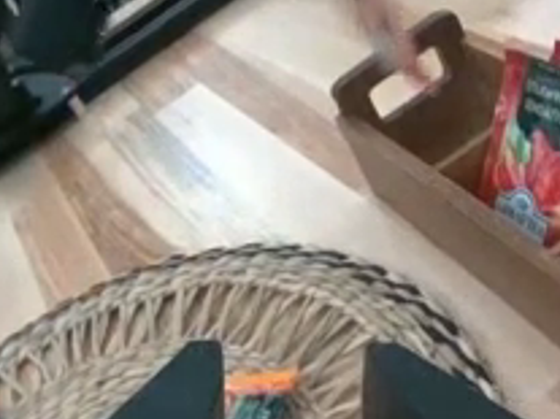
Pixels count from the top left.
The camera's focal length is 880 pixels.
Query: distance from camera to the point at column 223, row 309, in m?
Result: approximately 0.430 m
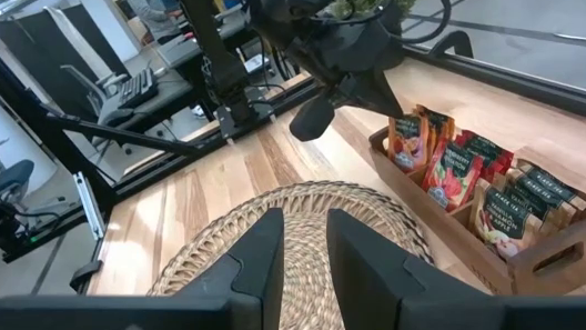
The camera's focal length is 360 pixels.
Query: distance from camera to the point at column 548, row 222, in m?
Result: approximately 0.271 m
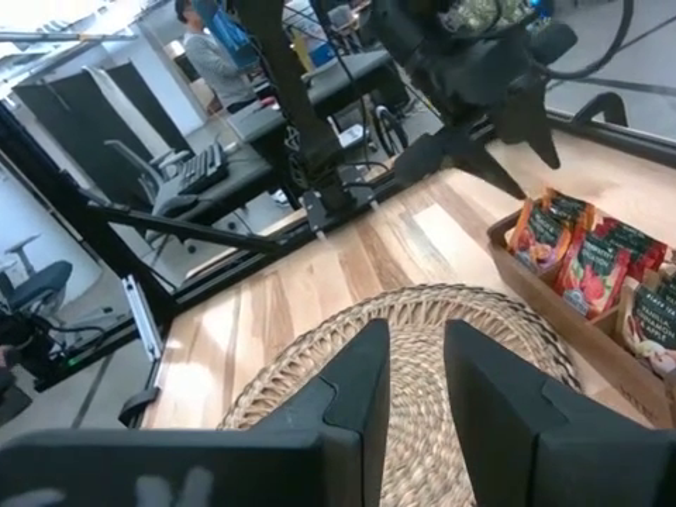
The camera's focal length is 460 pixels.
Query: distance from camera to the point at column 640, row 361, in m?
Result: approximately 0.285 m
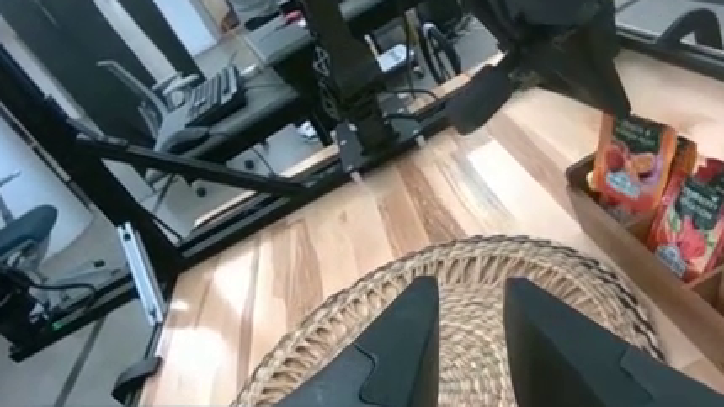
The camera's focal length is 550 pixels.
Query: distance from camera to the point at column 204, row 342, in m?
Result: approximately 0.644 m
